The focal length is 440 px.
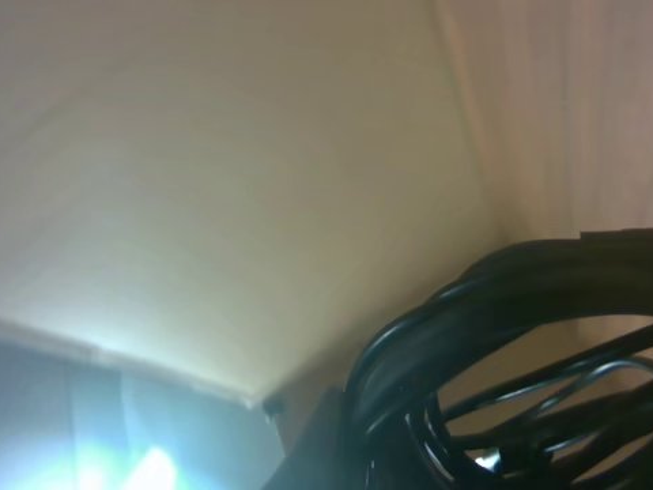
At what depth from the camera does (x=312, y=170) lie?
0.66m

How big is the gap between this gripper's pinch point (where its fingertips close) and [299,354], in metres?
1.04

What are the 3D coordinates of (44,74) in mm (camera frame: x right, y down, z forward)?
(-269, -164, 439)

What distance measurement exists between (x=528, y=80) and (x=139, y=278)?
599 mm

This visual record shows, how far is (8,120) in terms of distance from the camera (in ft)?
1.51

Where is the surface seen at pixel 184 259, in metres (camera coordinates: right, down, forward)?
(-0.219, 0.022, 0.703)

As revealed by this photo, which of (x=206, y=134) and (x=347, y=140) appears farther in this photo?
(x=347, y=140)

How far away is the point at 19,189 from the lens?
522 millimetres

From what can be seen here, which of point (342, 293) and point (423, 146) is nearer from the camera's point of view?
point (423, 146)

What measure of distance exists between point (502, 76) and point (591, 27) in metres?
0.19

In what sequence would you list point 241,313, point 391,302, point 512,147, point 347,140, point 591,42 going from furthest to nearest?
point 391,302
point 241,313
point 347,140
point 512,147
point 591,42

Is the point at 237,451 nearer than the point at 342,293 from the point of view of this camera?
No

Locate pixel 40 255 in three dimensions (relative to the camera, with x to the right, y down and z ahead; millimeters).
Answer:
(-373, 13, 602)

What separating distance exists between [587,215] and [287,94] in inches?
14.89

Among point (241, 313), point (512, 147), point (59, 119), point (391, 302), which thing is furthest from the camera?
point (391, 302)

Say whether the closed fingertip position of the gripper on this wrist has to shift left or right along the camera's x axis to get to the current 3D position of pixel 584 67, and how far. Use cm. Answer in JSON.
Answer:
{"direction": "right", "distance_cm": 18.5}

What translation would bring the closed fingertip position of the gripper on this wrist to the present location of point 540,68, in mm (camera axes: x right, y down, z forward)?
(182, -190, 279)

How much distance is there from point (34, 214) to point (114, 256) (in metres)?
0.12

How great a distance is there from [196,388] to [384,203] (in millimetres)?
637

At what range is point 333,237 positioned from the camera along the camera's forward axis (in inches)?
31.45

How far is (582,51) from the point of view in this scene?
0.30 meters

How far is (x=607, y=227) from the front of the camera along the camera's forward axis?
1.436ft

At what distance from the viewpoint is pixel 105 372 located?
2.823ft

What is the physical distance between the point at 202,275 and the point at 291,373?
20.49 inches

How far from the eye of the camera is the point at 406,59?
1.852 feet

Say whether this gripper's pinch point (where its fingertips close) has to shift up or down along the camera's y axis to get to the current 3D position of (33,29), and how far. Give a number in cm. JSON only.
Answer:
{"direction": "up", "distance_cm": 22.6}

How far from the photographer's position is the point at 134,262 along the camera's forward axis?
0.67 m
